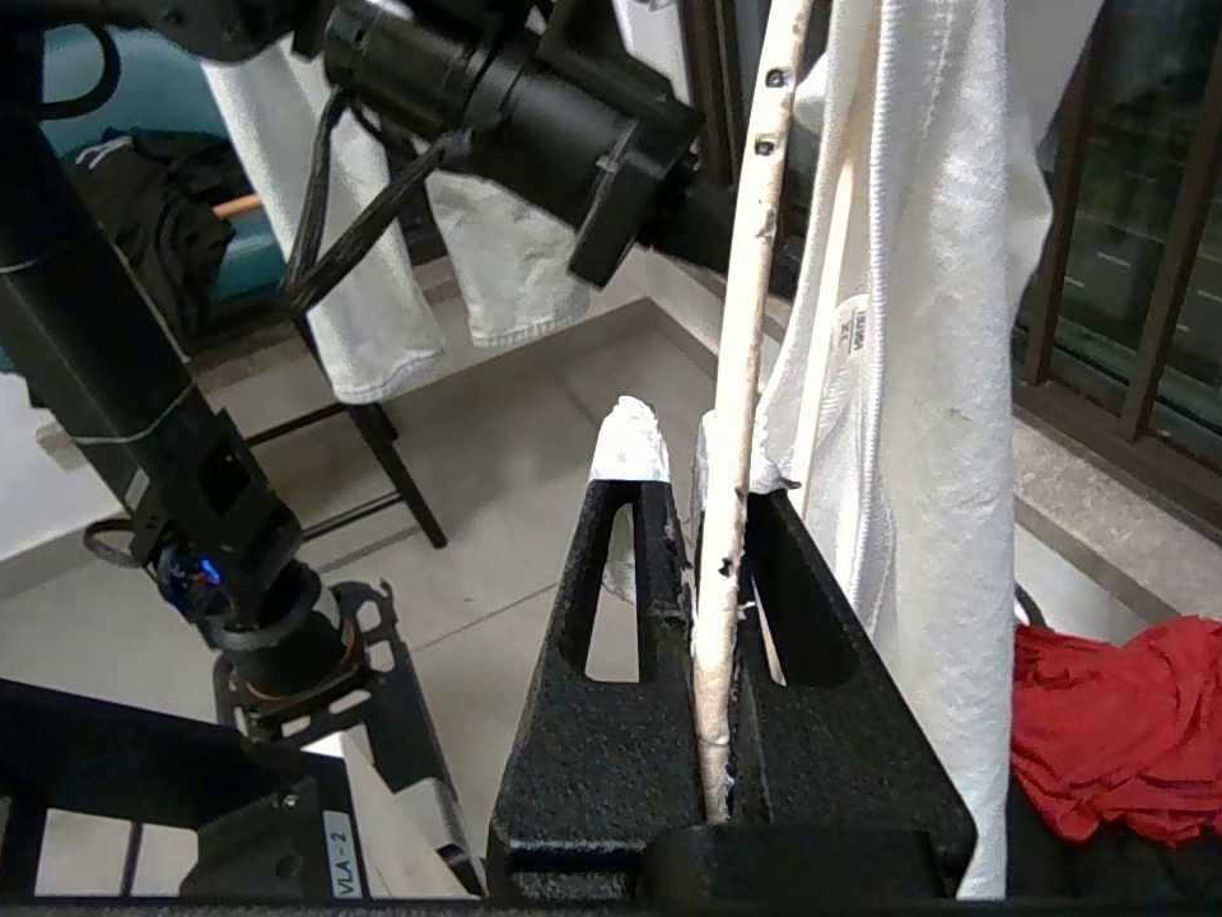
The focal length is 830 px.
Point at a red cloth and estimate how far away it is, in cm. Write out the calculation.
Pixel: (1162, 721)
Edges: (1146, 836), (1172, 621)
Span in pixels = sqrt((1172 - 1146)**2 + (836 - 621)**2) = 217 px
Real span ~ 16.7 cm
Depth = focal length * real span / span in pixels = 830 * 16.7 / 217 = 63.9 cm
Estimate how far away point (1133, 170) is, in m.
0.79
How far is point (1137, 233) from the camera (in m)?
0.81
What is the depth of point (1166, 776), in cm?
56.8
